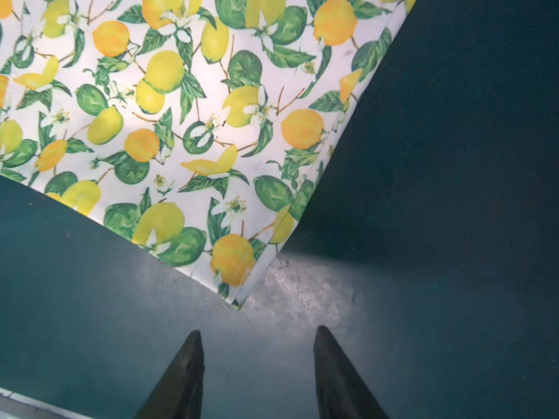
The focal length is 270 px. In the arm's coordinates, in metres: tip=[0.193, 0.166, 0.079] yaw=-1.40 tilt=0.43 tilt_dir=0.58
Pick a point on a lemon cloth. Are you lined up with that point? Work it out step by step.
Lemon cloth: pixel (157, 97)
Going straight down, the gripper lands at: (279, 281)
Error right in the picture ≈ -0.070 m
Error up in the picture ≈ 0.102 m
Picture right, in the arm's axes = (cos(yaw), sin(yaw)) = (cos(-1.40), sin(-1.40)) = (0.170, -0.985)
Picture up, in the arm's axes = (-sin(yaw), cos(yaw)) = (0.985, 0.170)
Move = error right × picture right + error up × picture up = -0.070 × (0.170, -0.985) + 0.102 × (0.985, 0.170) = (0.089, 0.086) m
Goal = tip + move = (0.193, 0.166) + (0.089, 0.086) = (0.282, 0.252) m
Length of the move = √(0.089² + 0.086²) = 0.124 m
Lined up (within 0.02 m)? 0.124 ≥ 0.02, so no
